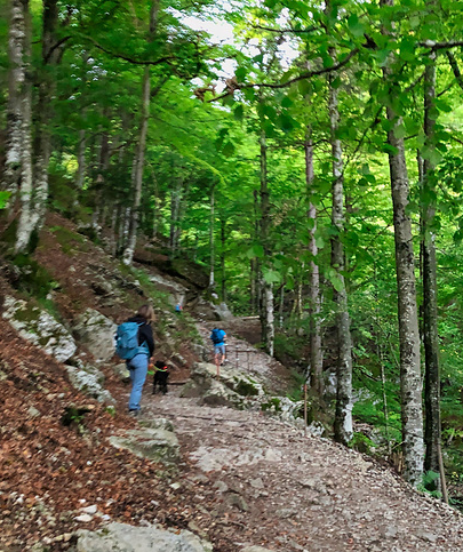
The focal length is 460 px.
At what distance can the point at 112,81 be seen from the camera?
34.8 ft

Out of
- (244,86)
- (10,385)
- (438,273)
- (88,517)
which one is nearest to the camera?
(244,86)

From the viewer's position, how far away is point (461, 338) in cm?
1402

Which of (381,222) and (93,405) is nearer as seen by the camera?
(93,405)

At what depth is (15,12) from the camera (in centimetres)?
827

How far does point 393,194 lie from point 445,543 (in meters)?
5.93

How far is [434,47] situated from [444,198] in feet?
3.20

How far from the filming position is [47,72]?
8570 millimetres

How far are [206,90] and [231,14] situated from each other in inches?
537

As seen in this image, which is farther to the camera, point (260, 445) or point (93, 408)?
point (260, 445)

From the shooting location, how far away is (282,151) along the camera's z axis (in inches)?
707

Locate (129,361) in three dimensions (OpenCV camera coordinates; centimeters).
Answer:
(-177, 149, 786)

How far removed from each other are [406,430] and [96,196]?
49.2ft

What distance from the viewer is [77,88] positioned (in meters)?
10.1

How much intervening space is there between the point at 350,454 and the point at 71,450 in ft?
19.4

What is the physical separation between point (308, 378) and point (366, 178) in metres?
16.2

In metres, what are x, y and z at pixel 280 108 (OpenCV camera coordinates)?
(0.24, -0.82, 2.32)

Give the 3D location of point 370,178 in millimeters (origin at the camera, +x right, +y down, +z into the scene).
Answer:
(731, -506, 2469)

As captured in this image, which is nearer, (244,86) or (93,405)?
(244,86)

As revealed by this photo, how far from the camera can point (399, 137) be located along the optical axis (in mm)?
2050

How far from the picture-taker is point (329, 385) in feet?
63.9

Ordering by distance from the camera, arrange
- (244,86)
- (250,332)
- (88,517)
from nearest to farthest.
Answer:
(244,86)
(88,517)
(250,332)

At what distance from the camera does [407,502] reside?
6957mm
